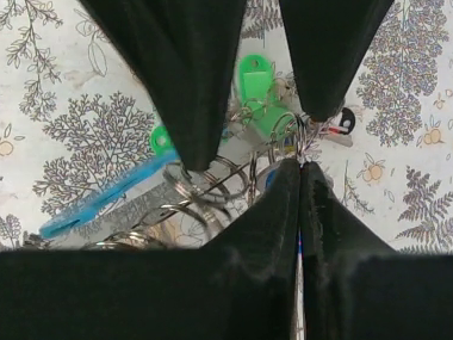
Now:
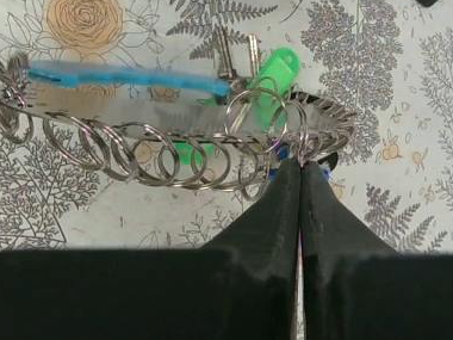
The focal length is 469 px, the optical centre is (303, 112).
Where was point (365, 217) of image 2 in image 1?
[404, 199]
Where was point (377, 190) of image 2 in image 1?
[417, 173]
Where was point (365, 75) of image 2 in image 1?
[409, 61]
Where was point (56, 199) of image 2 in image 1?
[119, 159]
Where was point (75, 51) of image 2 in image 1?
hidden
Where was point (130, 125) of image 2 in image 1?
hidden
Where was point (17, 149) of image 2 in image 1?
[87, 112]
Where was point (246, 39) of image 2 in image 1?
hidden
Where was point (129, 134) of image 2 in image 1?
hidden
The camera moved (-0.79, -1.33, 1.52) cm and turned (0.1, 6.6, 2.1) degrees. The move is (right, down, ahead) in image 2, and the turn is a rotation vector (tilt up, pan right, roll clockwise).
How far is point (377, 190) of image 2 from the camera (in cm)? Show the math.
Match in image 1: (417, 173)
Lens distortion: small
Corrected for the turn = (417, 173) rotated by (-0.1, -6.6, -2.1) degrees = (363, 169)
Parallax in y = 169 - 190 = -21 px
Pixels from centre = 169 - 112 = 57 px
Depth = (focal length · move down - pixels from centre · move ahead) / parallax = (469 · (-1.33) - 57 · 1.52) / (-21) = (-623.77 - 86.64) / (-21) = -710.41 / (-21) = 33.8 cm
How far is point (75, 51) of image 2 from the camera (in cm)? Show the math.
Match in image 1: hidden, so can't triangulate
Depth by eye ≈ 24.9 cm
